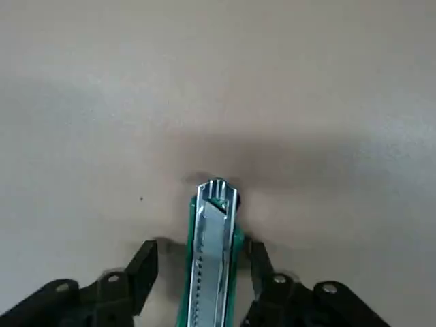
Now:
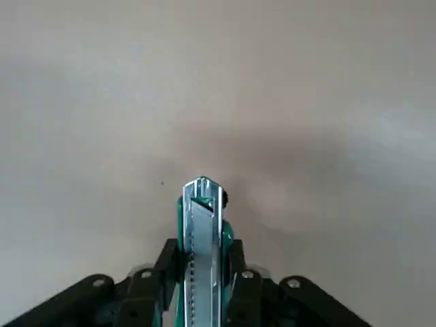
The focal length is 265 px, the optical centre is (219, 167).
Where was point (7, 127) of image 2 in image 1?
out of view
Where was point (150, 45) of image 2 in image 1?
[116, 29]
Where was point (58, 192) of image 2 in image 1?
[14, 220]
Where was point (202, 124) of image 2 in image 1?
[188, 122]
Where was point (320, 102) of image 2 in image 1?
[336, 84]
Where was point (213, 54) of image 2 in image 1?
[195, 33]
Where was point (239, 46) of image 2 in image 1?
[227, 21]
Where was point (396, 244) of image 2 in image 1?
out of view
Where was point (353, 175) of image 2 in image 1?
[386, 175]
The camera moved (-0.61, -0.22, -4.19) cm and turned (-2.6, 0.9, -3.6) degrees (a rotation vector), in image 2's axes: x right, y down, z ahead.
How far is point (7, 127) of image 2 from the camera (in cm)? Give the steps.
In image 1: out of view, so can't triangulate
Depth by eye: about 19.5 cm
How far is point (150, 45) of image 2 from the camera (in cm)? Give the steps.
In image 1: (116, 29)
Lens distortion: small
With the camera's turn undone = (116, 29) rotated by (2.6, -0.9, 3.6) degrees = (118, 6)
Shift in y = 6 - 45 = -39 px
Pixels from centre = 6 - 167 = -161 px
Depth = (focal length * move down - pixels from centre * move ahead) / shift = (265 * (-0.22) - (-161) * (-4.19)) / (-39) = (-58.3 - 674.59) / (-39) = -732.89 / (-39) = 18.8 cm
